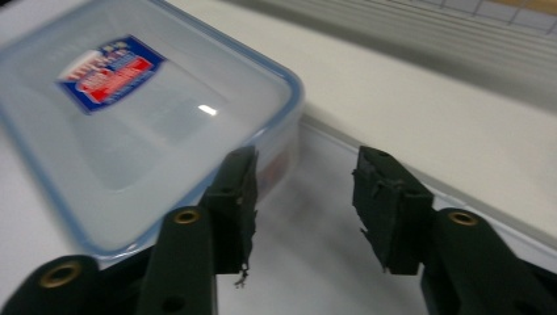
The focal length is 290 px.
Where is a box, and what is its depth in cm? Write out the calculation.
Pixel: (132, 112)
Edge pixels: (29, 164), (260, 54)
Apparent span = √((260 − 29)² + (164 − 54)²) = 256 px
Real span ≈ 12.5 cm
Depth = focal length × real span ÷ apparent span = 290 × 12.5 ÷ 256 = 14.2 cm
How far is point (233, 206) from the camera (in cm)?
7.5
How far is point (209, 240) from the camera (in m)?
0.063
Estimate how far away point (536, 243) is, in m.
0.149
